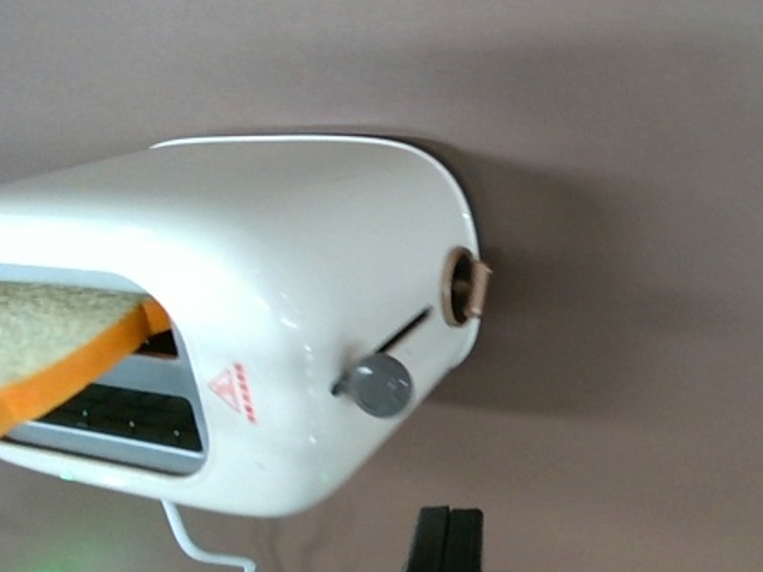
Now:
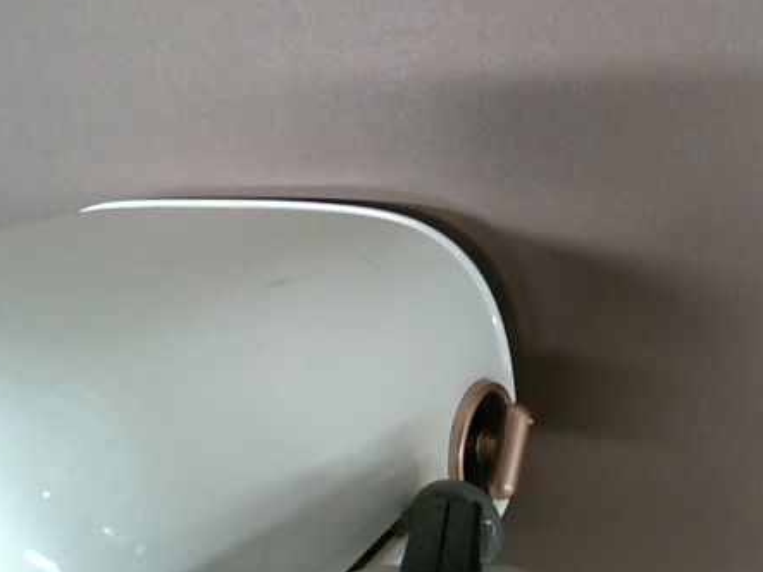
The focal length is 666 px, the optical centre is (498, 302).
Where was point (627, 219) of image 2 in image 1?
[550, 143]
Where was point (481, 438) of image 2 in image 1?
[458, 282]
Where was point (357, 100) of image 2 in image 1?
[365, 64]
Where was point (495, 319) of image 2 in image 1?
[465, 213]
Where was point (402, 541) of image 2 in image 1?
[417, 332]
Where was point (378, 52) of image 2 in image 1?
[380, 31]
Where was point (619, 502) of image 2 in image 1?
[551, 336]
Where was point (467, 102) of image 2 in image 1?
[443, 66]
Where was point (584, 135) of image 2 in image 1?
[521, 87]
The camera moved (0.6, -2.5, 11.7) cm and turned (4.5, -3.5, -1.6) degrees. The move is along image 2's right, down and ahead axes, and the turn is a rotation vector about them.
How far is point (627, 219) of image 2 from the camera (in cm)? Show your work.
Same point in image 1: (550, 143)
Lens distortion: small
Corrected for the turn = (550, 143) rotated by (-4.5, 3.5, 1.6) degrees = (594, 199)
Shift in x = 594 - 627 = -33 px
Pixels from centre = 594 - 498 = 96 px
Depth = (focal length * move right - pixels from centre * move ahead) / shift = (666 * 0.6 - 96 * 11.7) / (-33) = (399.6 - 1123.2) / (-33) = -723.6 / (-33) = 21.9 cm
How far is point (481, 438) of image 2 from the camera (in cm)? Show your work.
Same point in image 1: (458, 282)
Lens distortion: small
Corrected for the turn = (458, 282) rotated by (-4.5, 3.5, 1.6) degrees = (499, 334)
Shift in y = 334 - 438 = -104 px
Pixels from centre = 334 - 302 = 32 px
Depth = (focal length * move down - pixels from centre * move ahead) / shift = (666 * (-2.5) - 32 * 11.7) / (-104) = (-1665 - 374.4) / (-104) = -2039.4 / (-104) = 19.6 cm
